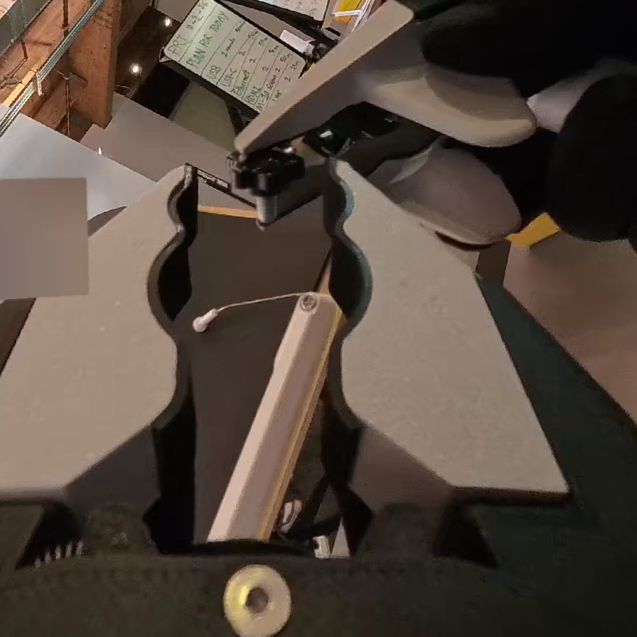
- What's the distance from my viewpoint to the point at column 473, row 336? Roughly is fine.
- 9 cm
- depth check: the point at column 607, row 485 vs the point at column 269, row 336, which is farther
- The point at column 269, row 336
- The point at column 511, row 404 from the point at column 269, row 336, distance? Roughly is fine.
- 29 cm
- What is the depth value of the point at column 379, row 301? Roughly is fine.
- 9 cm
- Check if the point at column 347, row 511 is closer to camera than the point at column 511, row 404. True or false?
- False
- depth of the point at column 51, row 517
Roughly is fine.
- 6 cm
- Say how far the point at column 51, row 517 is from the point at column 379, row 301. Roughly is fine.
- 5 cm
